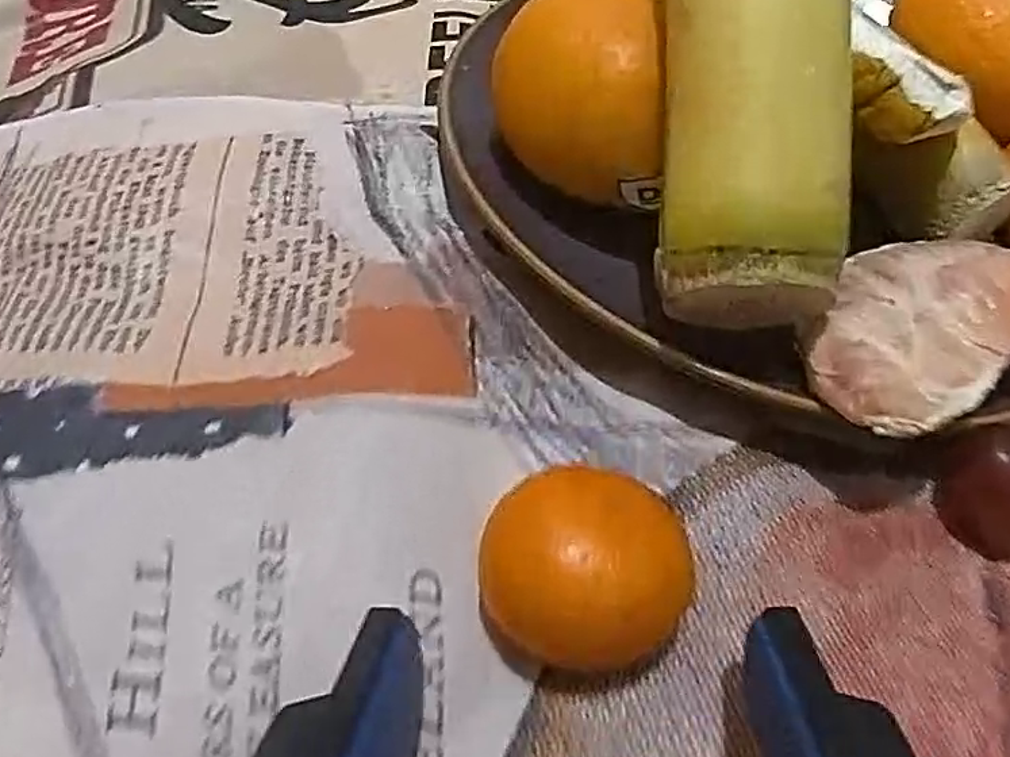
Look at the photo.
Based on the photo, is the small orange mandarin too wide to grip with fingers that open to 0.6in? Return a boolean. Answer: True
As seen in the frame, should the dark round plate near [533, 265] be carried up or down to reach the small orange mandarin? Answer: Down.
